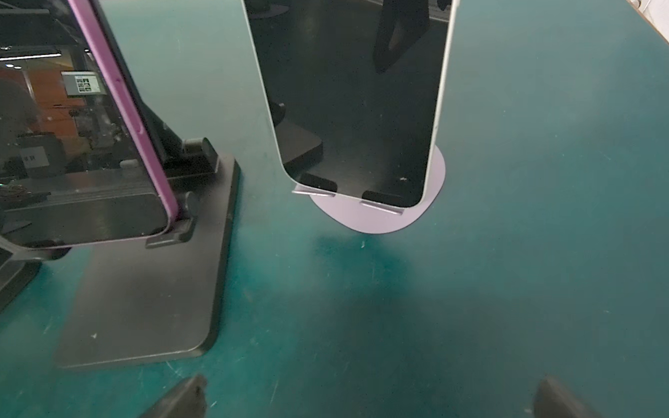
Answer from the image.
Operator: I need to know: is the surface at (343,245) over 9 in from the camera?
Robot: no
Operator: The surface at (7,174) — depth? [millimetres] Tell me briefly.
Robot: The estimated depth of the surface at (7,174) from the camera is 138 mm.
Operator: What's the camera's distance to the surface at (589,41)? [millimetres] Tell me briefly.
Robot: In camera coordinates, the surface at (589,41) has a depth of 262 mm.
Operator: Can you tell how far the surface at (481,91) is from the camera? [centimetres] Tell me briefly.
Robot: The distance between the lens and the surface at (481,91) is 24.1 cm.
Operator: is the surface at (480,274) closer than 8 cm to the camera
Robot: no
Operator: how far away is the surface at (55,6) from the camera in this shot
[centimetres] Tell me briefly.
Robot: The z-distance from the camera to the surface at (55,6) is 10.7 cm.
